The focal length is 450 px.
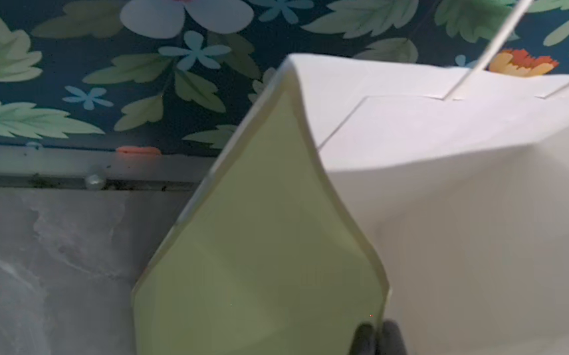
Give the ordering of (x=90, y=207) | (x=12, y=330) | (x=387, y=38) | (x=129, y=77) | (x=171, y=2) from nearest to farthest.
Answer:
(x=171, y=2) → (x=387, y=38) → (x=129, y=77) → (x=12, y=330) → (x=90, y=207)

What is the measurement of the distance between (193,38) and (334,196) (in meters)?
0.188

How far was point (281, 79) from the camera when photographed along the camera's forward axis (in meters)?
0.136

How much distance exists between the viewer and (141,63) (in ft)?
0.958

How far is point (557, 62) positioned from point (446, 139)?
0.511ft

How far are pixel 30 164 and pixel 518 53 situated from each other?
0.365 m

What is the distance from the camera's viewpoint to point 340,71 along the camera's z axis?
0.491 feet

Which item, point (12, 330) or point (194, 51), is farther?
point (12, 330)

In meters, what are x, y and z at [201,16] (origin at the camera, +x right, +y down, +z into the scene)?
(-0.045, -0.086, 0.255)

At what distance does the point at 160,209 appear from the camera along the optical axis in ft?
1.230

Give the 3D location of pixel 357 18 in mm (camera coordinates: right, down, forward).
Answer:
(44, -91, 258)

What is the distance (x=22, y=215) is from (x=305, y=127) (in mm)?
286

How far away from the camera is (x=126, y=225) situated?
1.198 feet

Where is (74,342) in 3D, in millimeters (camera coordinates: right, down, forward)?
(-126, 92, 337)

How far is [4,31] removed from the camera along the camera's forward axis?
262 millimetres

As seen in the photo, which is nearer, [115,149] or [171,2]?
[171,2]

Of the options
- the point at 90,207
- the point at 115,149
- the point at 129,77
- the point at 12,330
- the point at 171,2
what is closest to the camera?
the point at 171,2

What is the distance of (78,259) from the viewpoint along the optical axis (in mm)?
351

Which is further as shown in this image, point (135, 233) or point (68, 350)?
point (135, 233)

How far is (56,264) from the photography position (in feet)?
1.135

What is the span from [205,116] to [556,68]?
281mm

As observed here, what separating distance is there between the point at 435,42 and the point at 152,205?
9.41 inches

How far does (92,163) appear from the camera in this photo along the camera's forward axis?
38.5 centimetres
